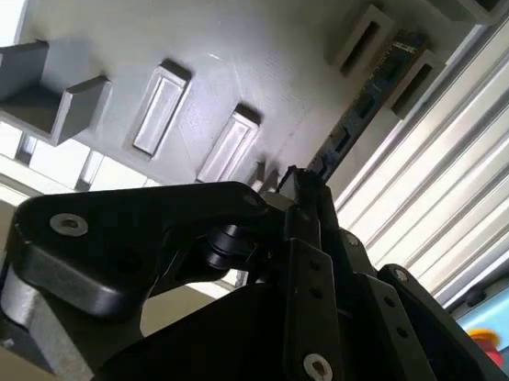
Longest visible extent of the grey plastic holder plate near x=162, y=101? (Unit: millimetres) around 60 mm
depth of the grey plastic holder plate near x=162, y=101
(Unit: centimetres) around 20.9 cm
